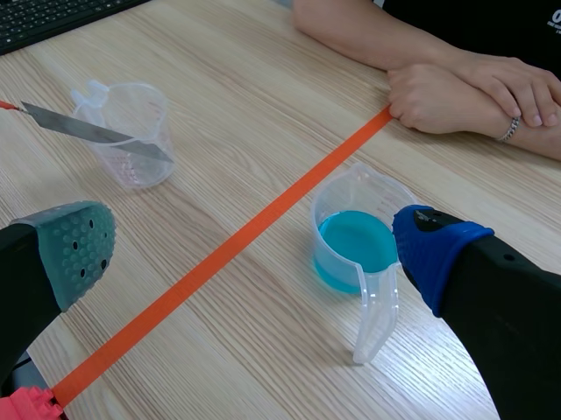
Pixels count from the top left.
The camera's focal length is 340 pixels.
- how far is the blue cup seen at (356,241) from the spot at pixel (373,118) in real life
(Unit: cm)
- ~20.6cm.
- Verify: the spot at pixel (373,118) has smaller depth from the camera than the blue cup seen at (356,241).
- No.
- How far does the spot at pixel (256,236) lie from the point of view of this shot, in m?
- ~0.363m.
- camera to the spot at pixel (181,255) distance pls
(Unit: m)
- ~0.349m.
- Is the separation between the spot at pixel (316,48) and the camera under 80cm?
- Yes.
